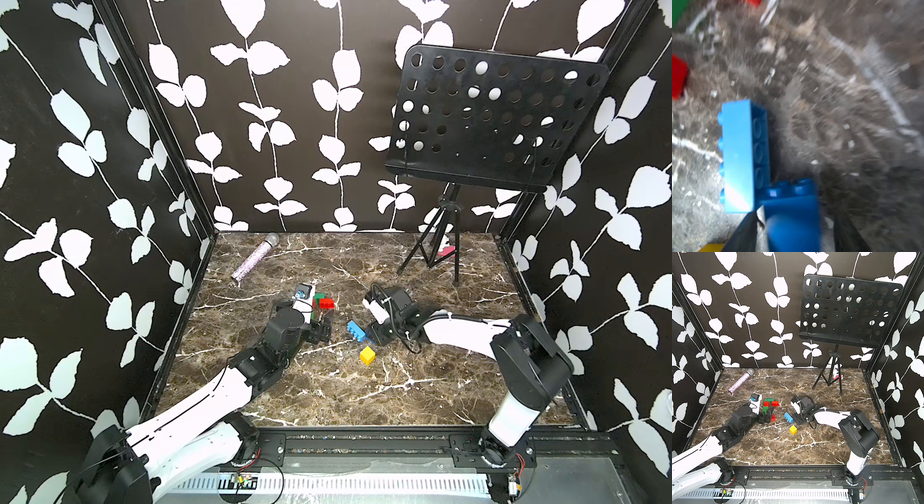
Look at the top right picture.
tell me up or down in the wrist image to point at the light blue brick seen at (741, 153)
up
How much further along its pointing direction must the tool tip go to reach the level of the light blue brick seen at (741, 153)? Give it in inches. Just the number.
0.8
Determine if the light blue brick seen at (741, 153) is positioned left of the end effector. Yes or no?
Yes.
